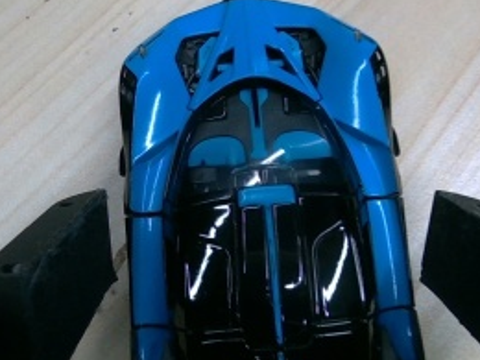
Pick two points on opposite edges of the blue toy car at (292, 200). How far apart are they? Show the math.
Physical size ≈ 6.0 cm
Endpoints: (126, 210), (399, 195)
Size in the image = √((399 − 126)² + (210 − 195)²) = 273 px
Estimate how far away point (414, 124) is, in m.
0.119
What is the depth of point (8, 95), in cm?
12.9
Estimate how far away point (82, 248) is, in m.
0.076
